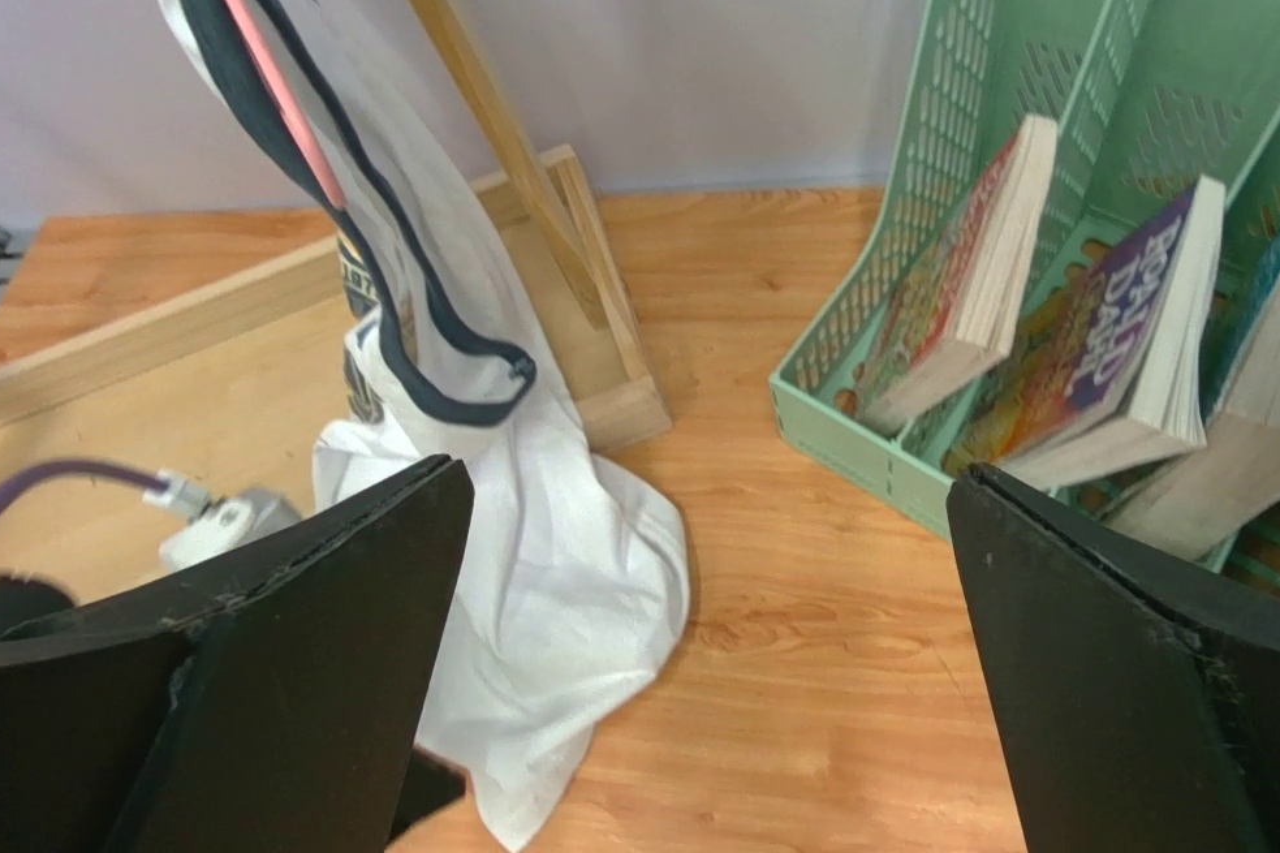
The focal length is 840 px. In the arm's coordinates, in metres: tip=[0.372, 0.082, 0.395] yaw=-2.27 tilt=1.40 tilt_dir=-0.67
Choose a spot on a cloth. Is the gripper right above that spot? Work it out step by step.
Cloth: pixel (569, 607)
Spot straight below the gripper: (822, 737)
Gap right in the picture ~ -0.149 m
Gap up in the picture ~ 0.076 m
Picture right, in the arm's axes = (cos(yaw), sin(yaw)) = (cos(-2.27), sin(-2.27)) = (-0.644, -0.765)
Picture up, in the arm's axes = (-sin(yaw), cos(yaw)) = (0.765, -0.644)
Move = gap right * picture right + gap up * picture up = -0.149 * (-0.644, -0.765) + 0.076 * (0.765, -0.644) = (0.154, 0.065) m
Target = tip + move = (0.372, 0.082) + (0.154, 0.065) = (0.526, 0.147) m
Distance to move = sqrt(0.154**2 + 0.065**2) = 0.167 m
Lined up (within 0.02 m)? 0.167 >= 0.02, so no
